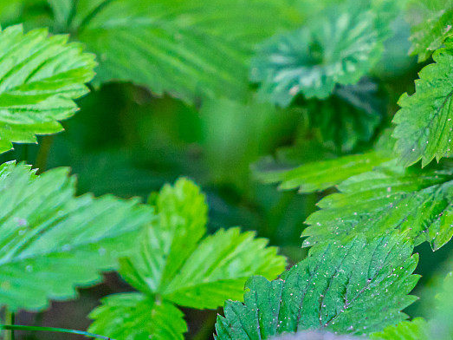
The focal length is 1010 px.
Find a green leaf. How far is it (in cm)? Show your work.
Position in the image: (325, 294)
Endpoints: (216, 330), (415, 266)
Apparent size = √((415 − 216)² + (330 − 266)²) = 209 px
Physical size ≈ 4.0 cm
Depth = focal length × physical size ÷ apparent size = 1010 × 4.0 ÷ 209 = 19.3 cm
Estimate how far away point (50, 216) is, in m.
0.181
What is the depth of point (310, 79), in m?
0.249
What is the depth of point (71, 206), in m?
0.181
